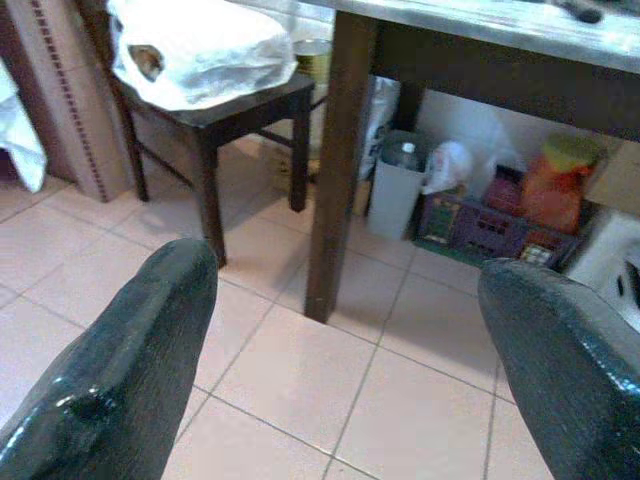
The depth of the point at (96, 83) is 103.9cm.
The camera is separated from the point at (618, 292) by 92.3cm.
Measured point to point, the point at (104, 344) and the point at (613, 41) are 56.7cm apart.
